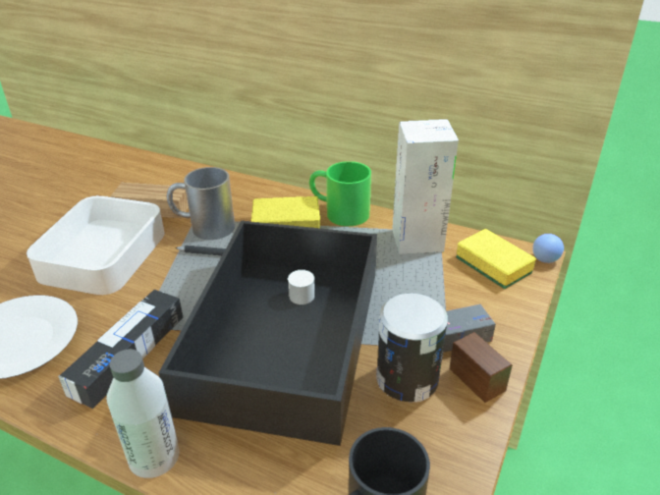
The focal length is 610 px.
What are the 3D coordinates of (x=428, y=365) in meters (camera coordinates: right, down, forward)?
(0.109, 0.131, 0.683)

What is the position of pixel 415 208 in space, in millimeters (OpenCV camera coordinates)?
(125, -57, 900)

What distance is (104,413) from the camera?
0.705 metres

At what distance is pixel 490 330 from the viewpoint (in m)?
0.783

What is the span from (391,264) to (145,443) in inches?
18.01

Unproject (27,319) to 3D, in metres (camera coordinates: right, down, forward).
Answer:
(-0.416, 0.100, 0.829)

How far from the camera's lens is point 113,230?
100.3cm

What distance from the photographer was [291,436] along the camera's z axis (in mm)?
677

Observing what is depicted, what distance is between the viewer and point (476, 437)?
681mm

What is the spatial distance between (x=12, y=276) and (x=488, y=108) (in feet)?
2.807

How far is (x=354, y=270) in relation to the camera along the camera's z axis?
2.956ft

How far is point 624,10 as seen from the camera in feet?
3.136

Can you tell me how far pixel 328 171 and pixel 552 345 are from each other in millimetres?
1197

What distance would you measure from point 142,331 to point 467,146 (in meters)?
0.723

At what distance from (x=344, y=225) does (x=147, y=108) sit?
75.2 centimetres

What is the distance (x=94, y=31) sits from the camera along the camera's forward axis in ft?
4.737

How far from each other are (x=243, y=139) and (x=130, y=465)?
92.4cm

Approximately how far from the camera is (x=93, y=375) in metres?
0.703
